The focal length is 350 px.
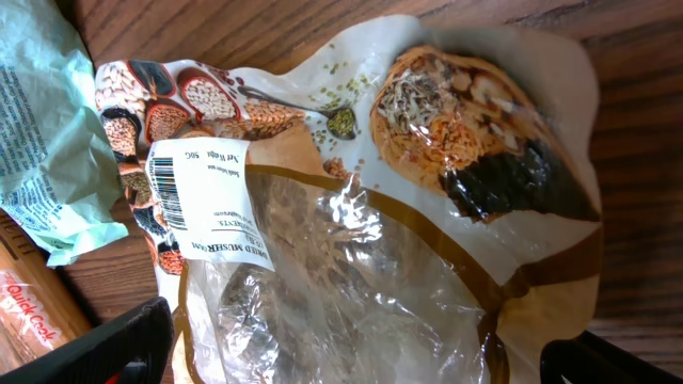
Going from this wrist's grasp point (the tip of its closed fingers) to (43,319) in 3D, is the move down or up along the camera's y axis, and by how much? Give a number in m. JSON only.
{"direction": "down", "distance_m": 0.041}

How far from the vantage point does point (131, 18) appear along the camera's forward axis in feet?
0.430

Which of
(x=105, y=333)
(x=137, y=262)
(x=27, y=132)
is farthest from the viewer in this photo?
(x=137, y=262)

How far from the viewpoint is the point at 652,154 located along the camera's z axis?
7.9 cm

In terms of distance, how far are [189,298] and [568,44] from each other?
127mm

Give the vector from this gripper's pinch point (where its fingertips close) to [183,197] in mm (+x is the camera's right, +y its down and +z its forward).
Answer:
(-44, -33, 3)

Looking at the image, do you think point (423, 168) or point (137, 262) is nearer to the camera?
point (423, 168)

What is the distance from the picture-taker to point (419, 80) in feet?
0.252

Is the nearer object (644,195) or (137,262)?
(644,195)

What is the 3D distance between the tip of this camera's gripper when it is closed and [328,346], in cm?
0.8

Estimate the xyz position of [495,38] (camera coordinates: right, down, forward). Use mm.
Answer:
(37, -36, 82)

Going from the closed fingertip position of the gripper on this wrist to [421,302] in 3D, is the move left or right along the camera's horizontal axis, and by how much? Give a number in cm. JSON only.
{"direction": "right", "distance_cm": 1.9}

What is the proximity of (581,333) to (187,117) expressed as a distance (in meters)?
0.115

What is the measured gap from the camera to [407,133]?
0.078 meters

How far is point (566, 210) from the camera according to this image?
0.070 metres

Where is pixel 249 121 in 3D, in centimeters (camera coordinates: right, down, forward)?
(-2.5, -2.0, 9.9)

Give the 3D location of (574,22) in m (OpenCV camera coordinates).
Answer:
(0.053, -0.038, 0.077)

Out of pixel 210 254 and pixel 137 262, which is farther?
pixel 137 262

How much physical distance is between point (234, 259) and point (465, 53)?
8.2cm

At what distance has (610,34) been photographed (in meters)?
0.075

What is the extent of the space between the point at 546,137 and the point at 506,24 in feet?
0.105

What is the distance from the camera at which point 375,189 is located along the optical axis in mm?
80

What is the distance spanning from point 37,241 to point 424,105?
176mm

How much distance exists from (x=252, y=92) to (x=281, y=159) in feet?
0.098

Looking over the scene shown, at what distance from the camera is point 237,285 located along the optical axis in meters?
0.100

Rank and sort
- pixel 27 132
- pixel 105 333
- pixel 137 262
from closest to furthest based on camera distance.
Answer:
1. pixel 105 333
2. pixel 27 132
3. pixel 137 262

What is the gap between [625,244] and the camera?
8.6cm
